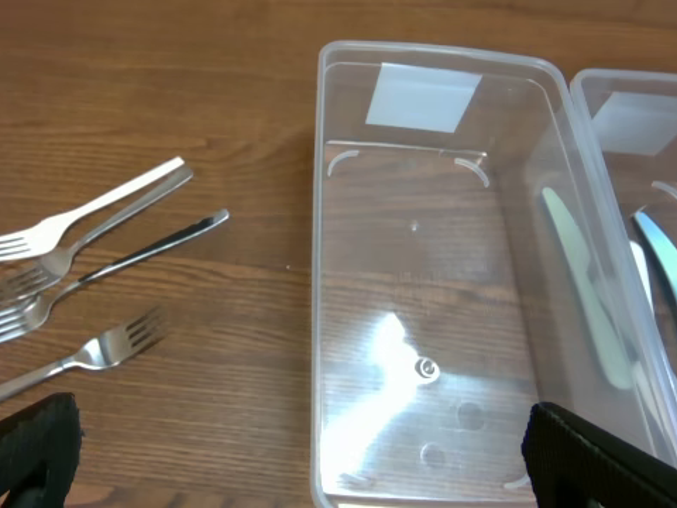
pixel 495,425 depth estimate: 323 mm
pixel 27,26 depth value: 440 mm
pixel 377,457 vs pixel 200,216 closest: pixel 377,457
